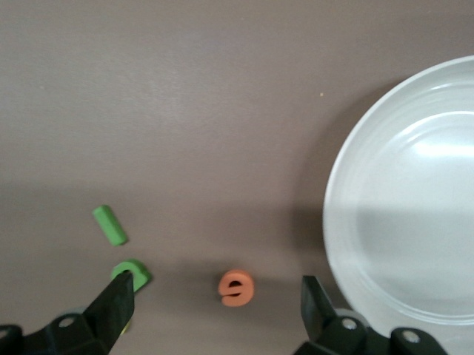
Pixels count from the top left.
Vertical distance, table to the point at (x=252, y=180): 0.0 in
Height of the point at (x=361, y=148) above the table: 0.6 in
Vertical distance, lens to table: 8.3 in
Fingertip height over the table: 2.0 in
